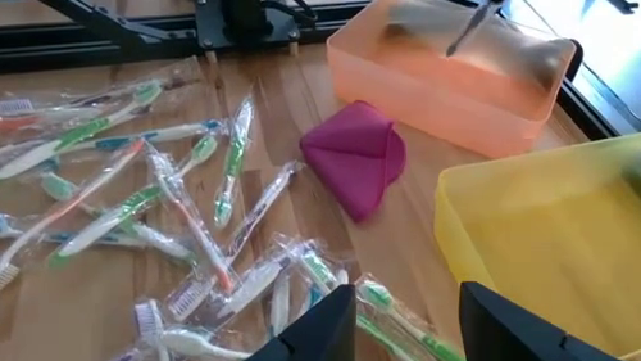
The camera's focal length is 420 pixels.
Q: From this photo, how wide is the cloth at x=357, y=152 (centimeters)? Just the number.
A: 9.5
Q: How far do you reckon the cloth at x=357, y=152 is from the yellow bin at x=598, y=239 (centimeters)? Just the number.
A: 25.3
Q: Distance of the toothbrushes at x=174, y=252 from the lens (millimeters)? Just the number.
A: 342
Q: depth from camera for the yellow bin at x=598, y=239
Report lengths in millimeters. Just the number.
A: 399
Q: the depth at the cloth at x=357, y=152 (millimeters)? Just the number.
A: 431
